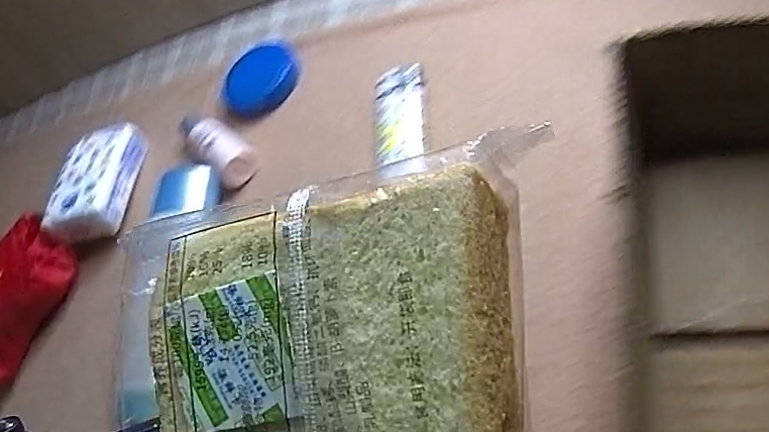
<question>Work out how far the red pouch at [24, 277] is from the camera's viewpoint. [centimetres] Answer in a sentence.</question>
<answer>In camera coordinates, the red pouch at [24, 277] has a depth of 35.2 cm.</answer>
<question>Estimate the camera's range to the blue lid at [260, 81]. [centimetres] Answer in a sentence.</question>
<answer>Measured from the camera, the blue lid at [260, 81] is 34.9 cm away.</answer>
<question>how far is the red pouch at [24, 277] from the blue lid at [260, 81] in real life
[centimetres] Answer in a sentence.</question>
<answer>A string stretched from the blue lid at [260, 81] to the red pouch at [24, 277] would measure 19.3 cm.</answer>
